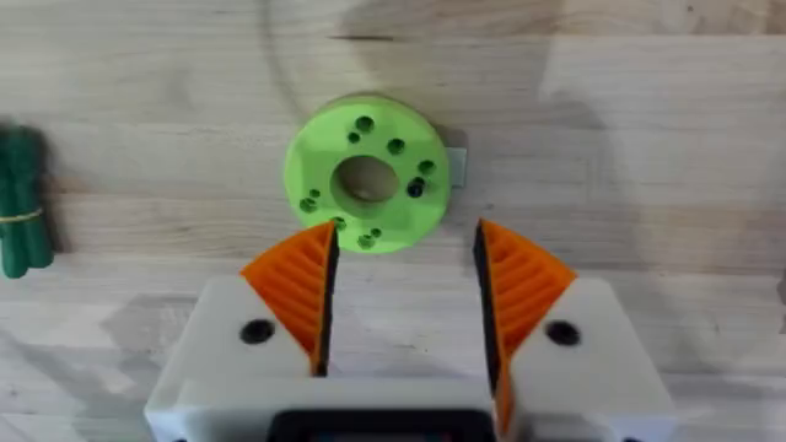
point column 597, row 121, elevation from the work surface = 0 cm.
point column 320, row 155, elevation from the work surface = 2 cm.
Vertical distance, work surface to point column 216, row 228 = 0 cm.
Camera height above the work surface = 23 cm.
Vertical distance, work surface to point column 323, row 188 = 2 cm.
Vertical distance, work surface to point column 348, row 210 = 2 cm.
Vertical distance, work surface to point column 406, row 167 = 2 cm.
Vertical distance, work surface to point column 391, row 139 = 2 cm.
